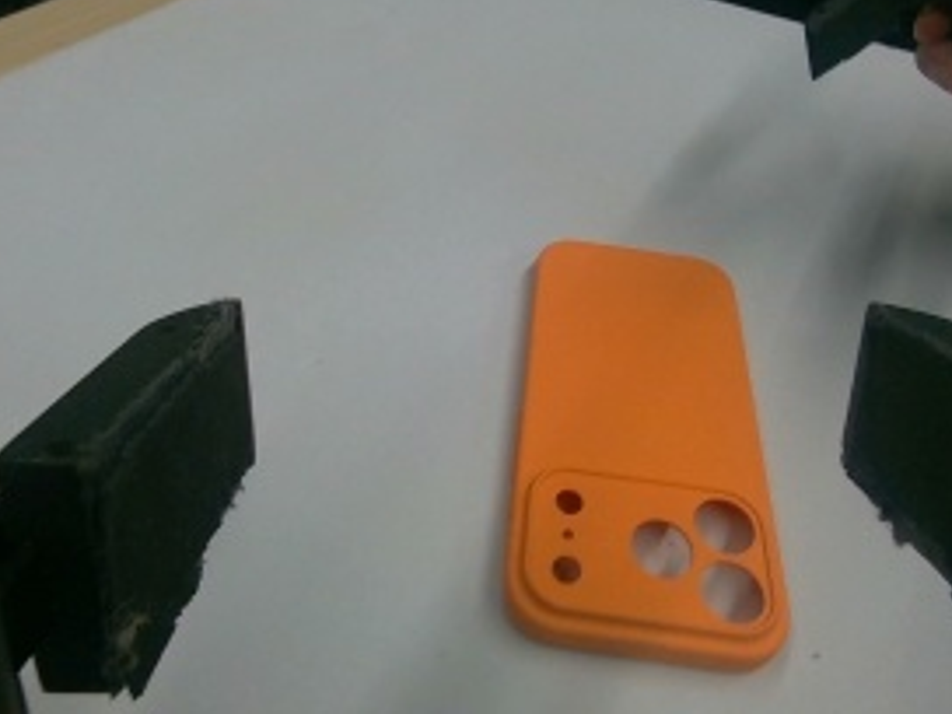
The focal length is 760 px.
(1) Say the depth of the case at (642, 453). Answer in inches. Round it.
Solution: about 9 in
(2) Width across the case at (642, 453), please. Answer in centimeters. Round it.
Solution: about 7 cm
